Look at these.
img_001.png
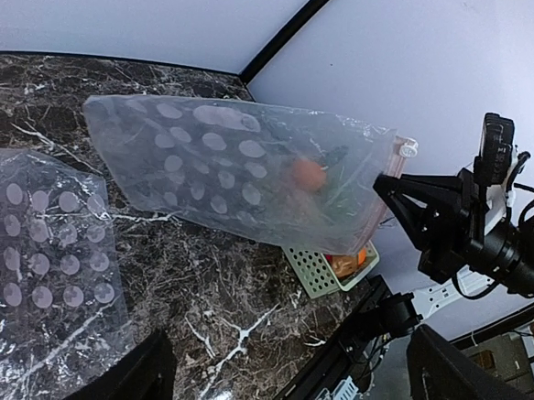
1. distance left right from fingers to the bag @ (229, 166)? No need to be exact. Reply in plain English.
Probably 6 cm to the left.
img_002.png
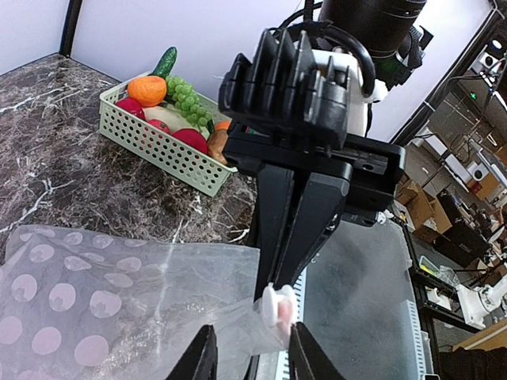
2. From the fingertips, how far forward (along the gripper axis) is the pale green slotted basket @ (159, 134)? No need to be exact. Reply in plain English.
Approx. 38 cm.
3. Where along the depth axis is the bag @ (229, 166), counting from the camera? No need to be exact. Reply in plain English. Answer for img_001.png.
The bag @ (229, 166) sits about 32 cm away.
